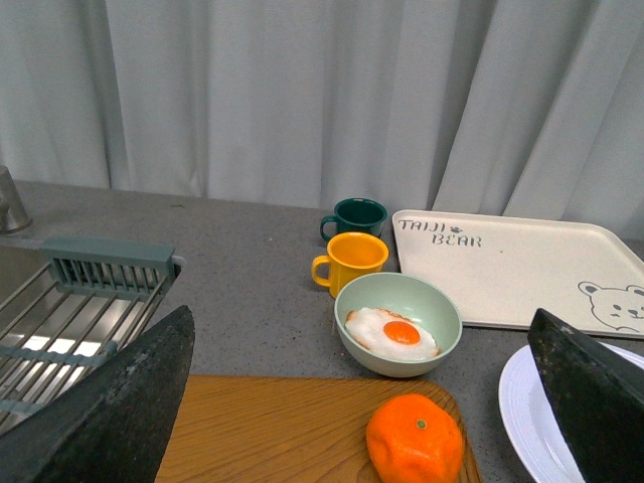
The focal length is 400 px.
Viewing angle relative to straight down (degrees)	58
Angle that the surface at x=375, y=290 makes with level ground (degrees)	68
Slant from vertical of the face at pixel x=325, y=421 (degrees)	88
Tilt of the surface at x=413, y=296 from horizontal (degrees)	66
